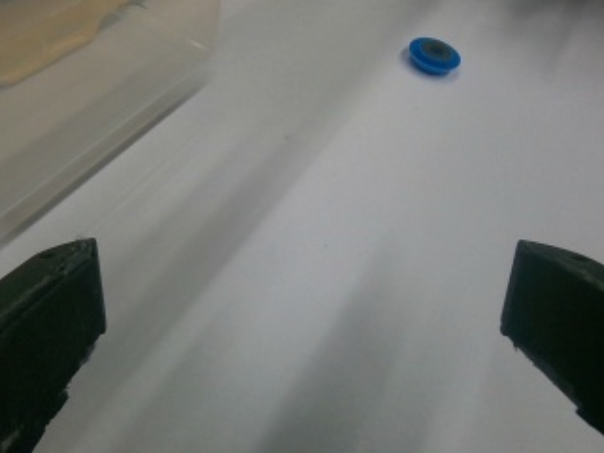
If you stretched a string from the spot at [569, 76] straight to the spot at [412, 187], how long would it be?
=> Approx. 14.5 cm
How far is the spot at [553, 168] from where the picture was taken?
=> Approx. 20.1 cm
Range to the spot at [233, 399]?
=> Approx. 11.9 cm
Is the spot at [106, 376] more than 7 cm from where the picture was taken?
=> Yep
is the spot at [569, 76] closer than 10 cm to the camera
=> Nope
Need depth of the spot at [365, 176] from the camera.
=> Approx. 17.8 cm
